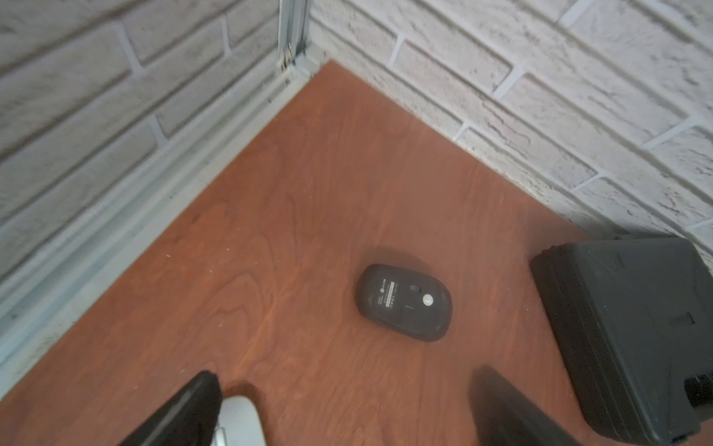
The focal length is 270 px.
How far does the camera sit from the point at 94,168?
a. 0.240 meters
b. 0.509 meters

a

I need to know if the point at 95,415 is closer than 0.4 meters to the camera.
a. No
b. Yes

b

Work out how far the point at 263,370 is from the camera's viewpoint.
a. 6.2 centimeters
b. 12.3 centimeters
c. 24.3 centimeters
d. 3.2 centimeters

c

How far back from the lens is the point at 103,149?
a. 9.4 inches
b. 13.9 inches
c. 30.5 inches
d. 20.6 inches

a

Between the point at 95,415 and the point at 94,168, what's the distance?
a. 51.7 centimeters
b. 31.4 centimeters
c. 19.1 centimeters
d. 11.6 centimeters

c

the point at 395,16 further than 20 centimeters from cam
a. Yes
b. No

a

